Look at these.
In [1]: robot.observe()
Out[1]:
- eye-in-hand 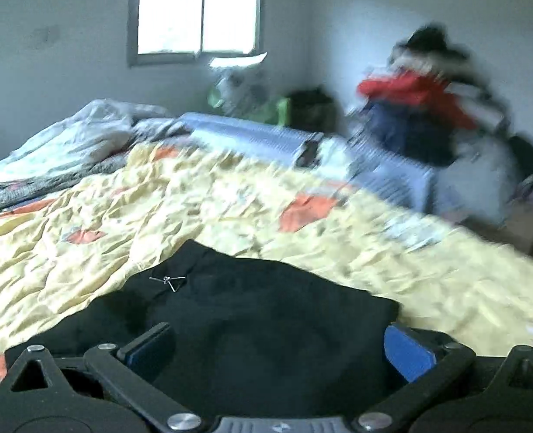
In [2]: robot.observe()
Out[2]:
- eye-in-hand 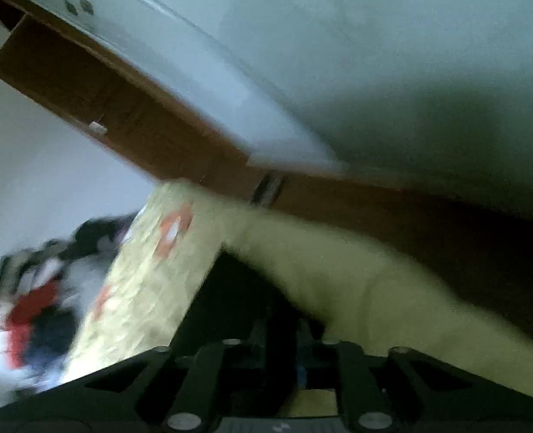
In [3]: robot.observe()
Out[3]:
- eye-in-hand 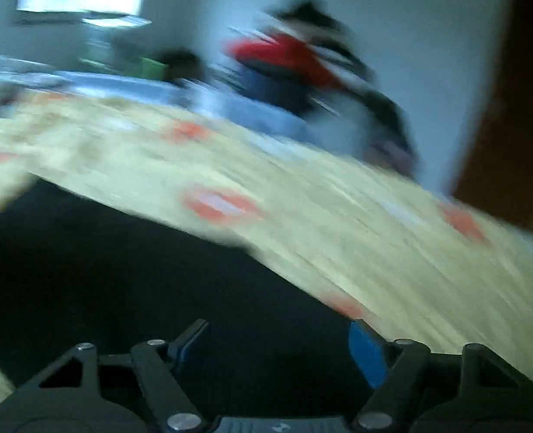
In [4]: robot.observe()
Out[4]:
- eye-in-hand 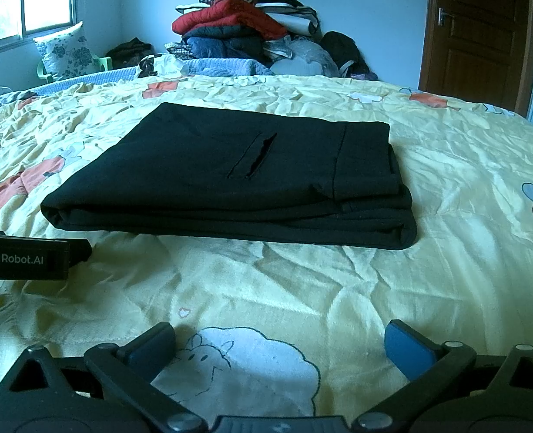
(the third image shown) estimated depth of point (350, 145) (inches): 72.6
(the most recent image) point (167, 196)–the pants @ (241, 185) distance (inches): 1.9
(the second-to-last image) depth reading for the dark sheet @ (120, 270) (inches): 8.6
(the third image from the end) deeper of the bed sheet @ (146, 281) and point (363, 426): bed sheet @ (146, 281)
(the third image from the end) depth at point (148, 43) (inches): 33.6
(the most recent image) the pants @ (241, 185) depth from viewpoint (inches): 8.3
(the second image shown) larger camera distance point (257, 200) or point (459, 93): point (257, 200)
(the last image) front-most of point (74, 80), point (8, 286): point (8, 286)
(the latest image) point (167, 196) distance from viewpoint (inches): 7.9
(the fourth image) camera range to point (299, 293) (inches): 6.4
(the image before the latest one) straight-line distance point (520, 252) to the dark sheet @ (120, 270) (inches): 23.2
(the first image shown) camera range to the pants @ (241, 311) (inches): 11.1
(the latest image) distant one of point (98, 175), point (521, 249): point (98, 175)
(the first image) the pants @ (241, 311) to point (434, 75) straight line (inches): 73.7
